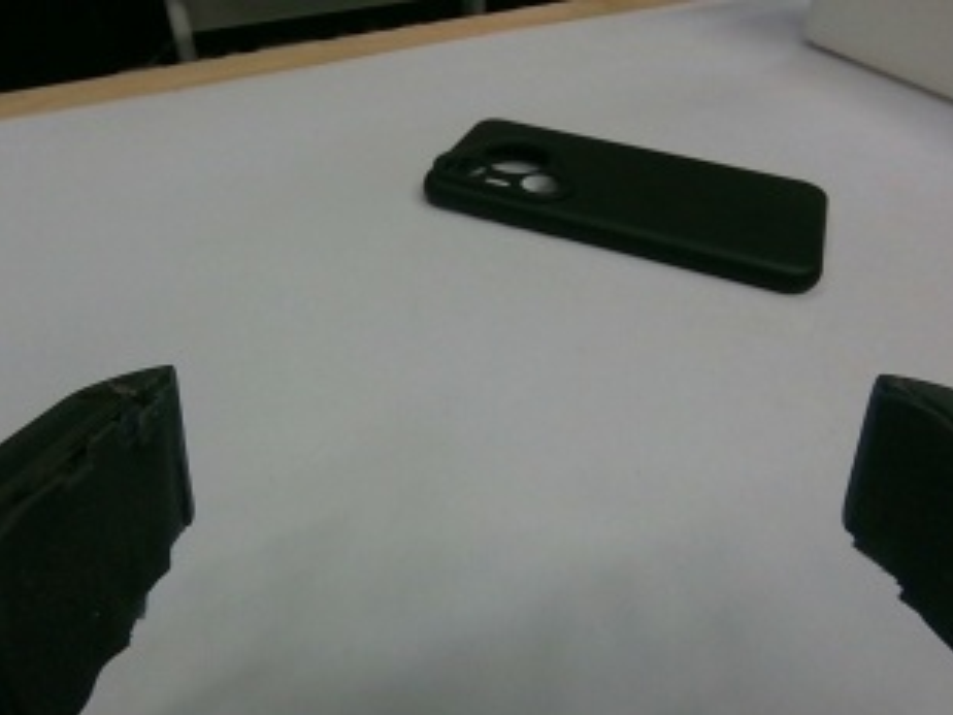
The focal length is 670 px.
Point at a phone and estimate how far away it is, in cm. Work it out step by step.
Location: (635, 196)
Opposite edges: (435, 161), (825, 243)
Apparent span = √((825 - 435)² + (243 - 161)²) = 399 px
True span ≈ 16.4 cm
Distance from the camera = focal length × true span / apparent span = 670 × 16.4 / 399 = 27.5 cm
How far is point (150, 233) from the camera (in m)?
0.276
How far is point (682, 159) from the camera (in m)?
0.307
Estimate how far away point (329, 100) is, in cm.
37.2
